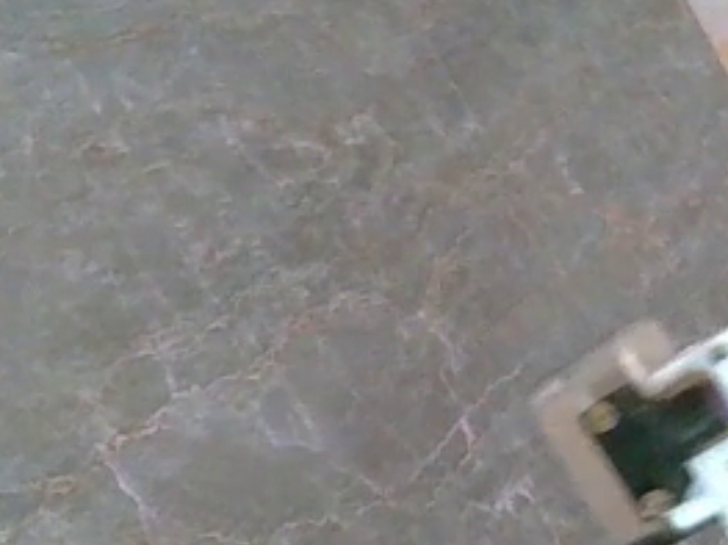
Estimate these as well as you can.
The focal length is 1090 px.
Q: What distance is pixel 524,363 from the camera at? Answer in metres. Roughly is fine. Number only.
A: 0.43
Q: Of pixel 59,457 and pixel 186,120, which sits deeper in the scene?
A: pixel 186,120
Q: Tell me how far into the scene pixel 20,42 sits, measured from the camera. Answer in metres. Roughly is fine. Number only.
A: 0.36
Q: I wonder if pixel 394,485 is further away from the camera than pixel 383,239. True or false?
A: False
Q: pixel 217,479 further than 0.7 m from cam
True or false?
A: False
